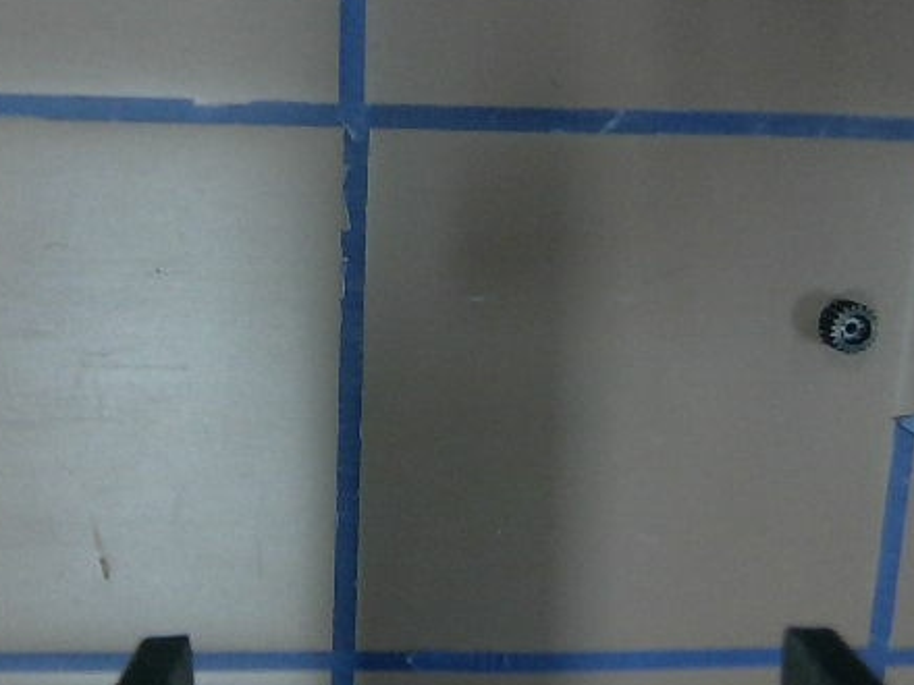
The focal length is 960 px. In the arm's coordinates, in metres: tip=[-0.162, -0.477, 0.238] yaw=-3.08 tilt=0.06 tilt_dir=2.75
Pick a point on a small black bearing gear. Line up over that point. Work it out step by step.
Small black bearing gear: at (846, 326)
Spot straight below the gripper: (408, 361)
Error right in the picture ≈ 0.184 m
Error up in the picture ≈ 0.010 m
Picture right, in the arm's axes = (cos(yaw), sin(yaw)) = (cos(-3.08), sin(-3.08)) = (-0.998, -0.062)
Picture up, in the arm's axes = (-sin(yaw), cos(yaw)) = (0.062, -0.998)
Move = error right × picture right + error up × picture up = 0.184 × (-0.998, -0.062) + 0.010 × (0.062, -0.998) = (-0.183, -0.021) m
New position = tip + move = (-0.162, -0.477) + (-0.183, -0.021) = (-0.345, -0.498) m
Distance to move = √((-0.183)² + (-0.021)²) = 0.184 m
Lined up already (within 0.02 m)? 0.184 ≥ 0.02, so no
